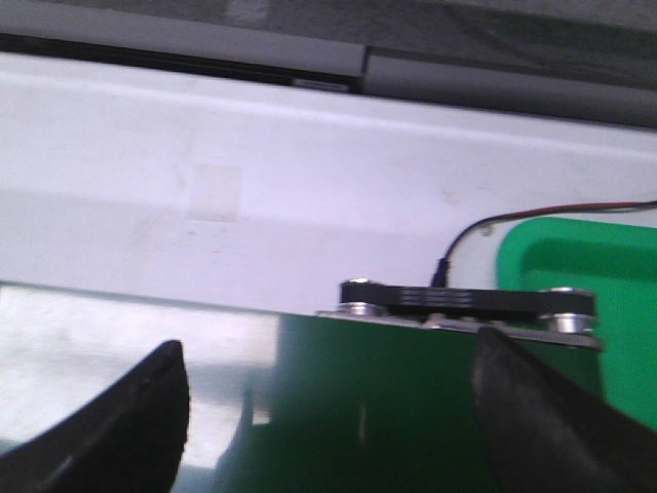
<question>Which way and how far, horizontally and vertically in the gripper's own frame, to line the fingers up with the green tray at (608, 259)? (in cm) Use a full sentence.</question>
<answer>To line the gripper up with the green tray at (608, 259) in its own frame, it should move 16.2 cm to the right and 4.8 cm down.</answer>
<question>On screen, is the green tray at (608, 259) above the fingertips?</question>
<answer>Yes.</answer>
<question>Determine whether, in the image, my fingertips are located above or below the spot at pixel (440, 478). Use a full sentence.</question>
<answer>The fingertips appear above the spot at pixel (440, 478) in the image.</answer>
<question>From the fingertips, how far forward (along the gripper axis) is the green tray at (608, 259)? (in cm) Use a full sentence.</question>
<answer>The along-axis distance from the fingertips to the green tray at (608, 259) works out to 17.9 cm.</answer>
